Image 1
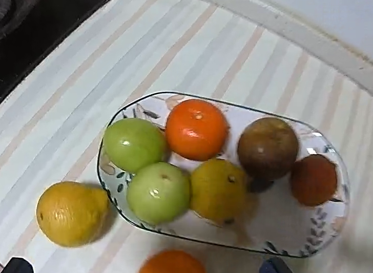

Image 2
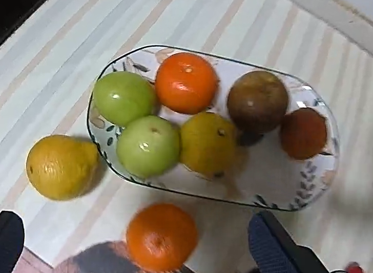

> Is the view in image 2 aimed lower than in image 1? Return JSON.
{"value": "yes"}
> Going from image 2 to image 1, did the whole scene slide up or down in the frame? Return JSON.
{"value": "down"}
